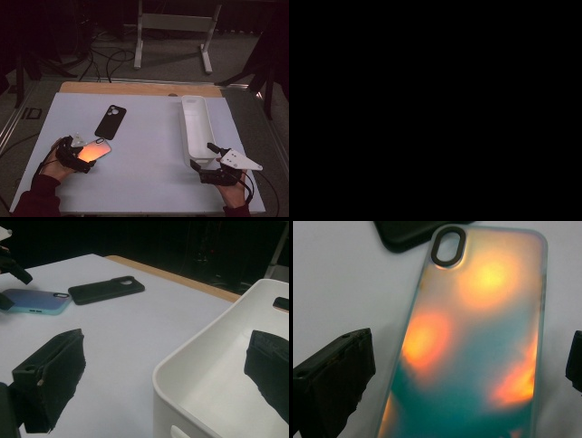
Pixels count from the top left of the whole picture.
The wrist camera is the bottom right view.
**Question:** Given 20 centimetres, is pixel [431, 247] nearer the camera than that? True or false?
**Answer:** true

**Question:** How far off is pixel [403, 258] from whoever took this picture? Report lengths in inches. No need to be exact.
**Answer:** 6 inches or so.

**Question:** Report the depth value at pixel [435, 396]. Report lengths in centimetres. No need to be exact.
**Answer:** Roughly 10 centimetres from the viewpoint.

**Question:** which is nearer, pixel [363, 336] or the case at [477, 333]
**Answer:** Pixel [363, 336], it seems.

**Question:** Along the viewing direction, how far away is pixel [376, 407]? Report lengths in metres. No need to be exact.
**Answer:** The camera is 0.11 metres from pixel [376, 407].

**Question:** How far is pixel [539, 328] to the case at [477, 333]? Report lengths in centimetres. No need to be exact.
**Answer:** Roughly 4 centimetres in a straight line.

